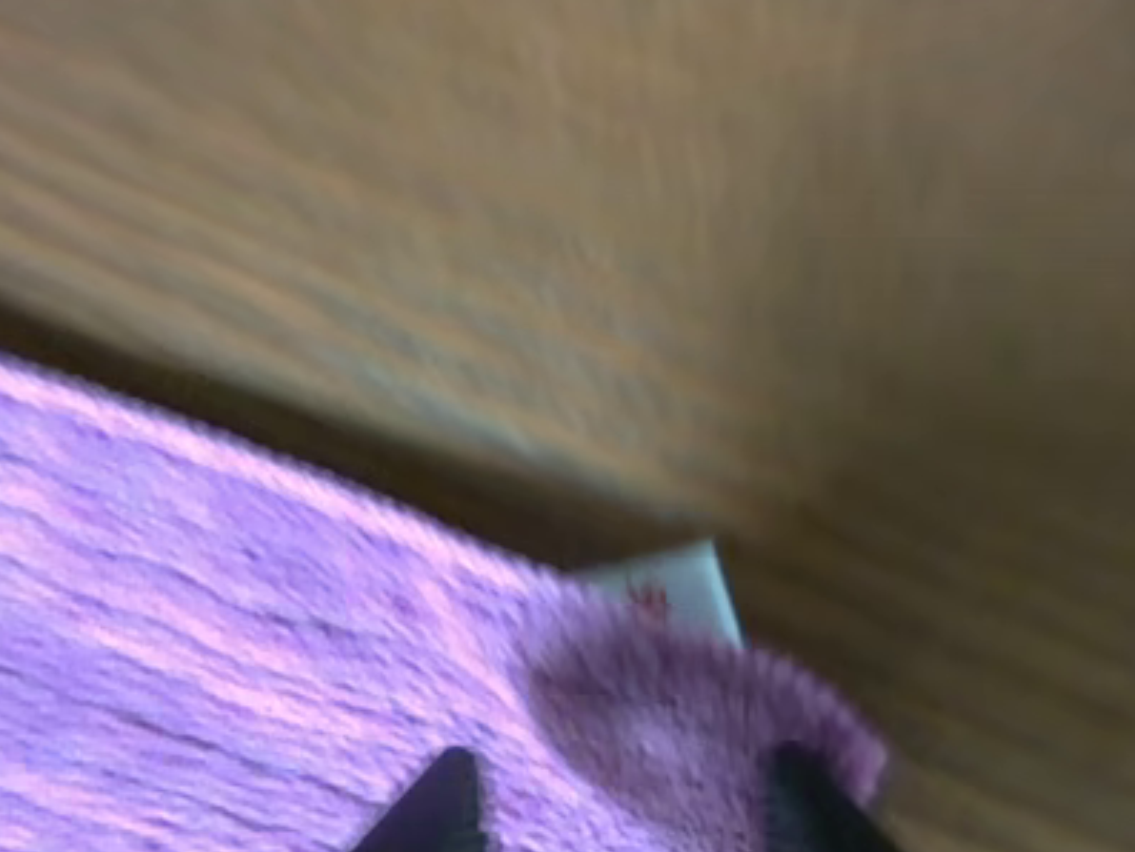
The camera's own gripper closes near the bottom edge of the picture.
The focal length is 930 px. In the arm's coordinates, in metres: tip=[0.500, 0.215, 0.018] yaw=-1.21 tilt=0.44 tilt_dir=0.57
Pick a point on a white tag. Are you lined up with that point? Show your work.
White tag: at (667, 581)
Spot straight below the gripper: (625, 763)
Error right in the picture ≈ 0.005 m
Error up in the picture ≈ 0.021 m
Picture right, in the arm's axes = (cos(yaw), sin(yaw)) = (cos(-1.21), sin(-1.21)) = (0.353, -0.936)
Picture up, in the arm's axes = (-sin(yaw), cos(yaw)) = (0.936, 0.353)
Move = error right · picture right + error up · picture up = 0.005 · (0.353, -0.936) + 0.021 · (0.936, 0.353) = (0.021, 0.003) m
Goal = tip + move = (0.500, 0.215) + (0.021, 0.003) = (0.521, 0.218) m
Distance to move = √(0.021² + 0.003²) = 0.021 m
Lined up (within 0.02 m)? 0.021 ≥ 0.02, so no
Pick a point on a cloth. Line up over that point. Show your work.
Cloth: at (101, 653)
Spot straight below the gripper: (625, 763)
Error right in the picture ≈ -0.071 m
Error up in the picture ≈ 0.011 m
Picture right, in the arm's axes = (cos(yaw), sin(yaw)) = (cos(-1.21), sin(-1.21)) = (0.353, -0.936)
Picture up, in the arm's axes = (-sin(yaw), cos(yaw)) = (0.936, 0.353)
Move = error right · picture right + error up · picture up = -0.071 · (0.353, -0.936) + 0.011 · (0.936, 0.353) = (-0.015, 0.070) m
Goal = tip + move = (0.500, 0.215) + (-0.015, 0.070) = (0.485, 0.285) m
Distance to move = √((-0.015)² + 0.070²) = 0.072 m
Lined up already (within 0.02 m)? 0.072 ≥ 0.02, so no
